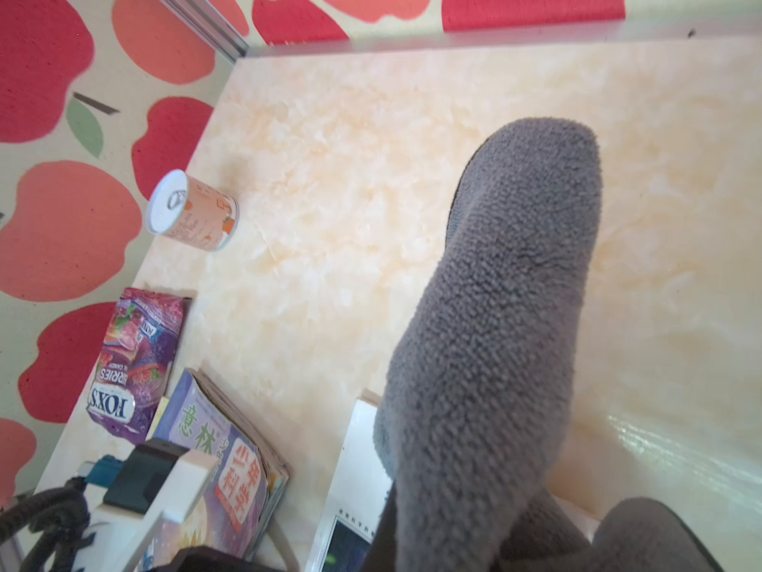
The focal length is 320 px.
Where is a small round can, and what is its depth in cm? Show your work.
Position in the image: (191, 213)
Edges: (178, 240), (207, 184)
Size in pixels = √((207 − 178)² + (240 − 184)²) = 63 px
Real size ≈ 7.0 cm
Distance = focal length × real size ÷ size in pixels = 320 × 7.0 ÷ 63 = 35.6 cm
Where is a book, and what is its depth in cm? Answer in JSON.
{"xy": [203, 423], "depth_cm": 32.3}
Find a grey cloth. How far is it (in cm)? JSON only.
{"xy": [517, 195], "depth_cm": 8.3}
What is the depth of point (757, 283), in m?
0.190
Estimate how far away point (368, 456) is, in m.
0.258
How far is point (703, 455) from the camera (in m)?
0.181
